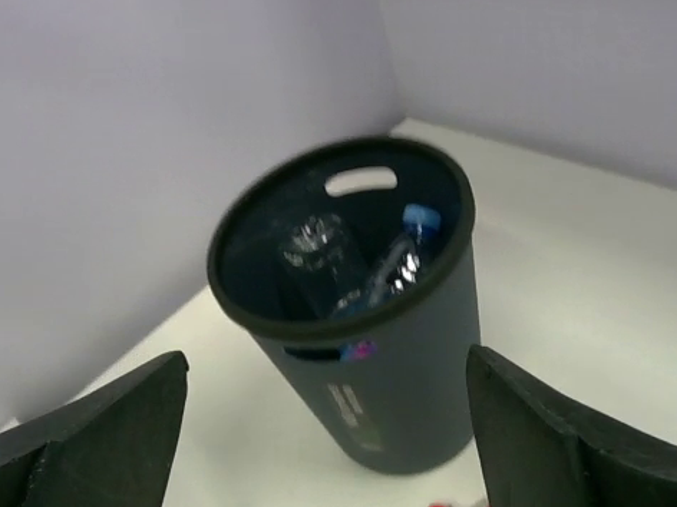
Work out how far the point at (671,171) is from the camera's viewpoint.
65.0 cm
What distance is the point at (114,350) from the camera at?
77.5 cm
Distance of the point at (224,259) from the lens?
42.4 cm
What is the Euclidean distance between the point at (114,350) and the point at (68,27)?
40.7 cm
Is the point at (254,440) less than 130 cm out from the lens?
Yes
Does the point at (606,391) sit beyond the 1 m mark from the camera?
No
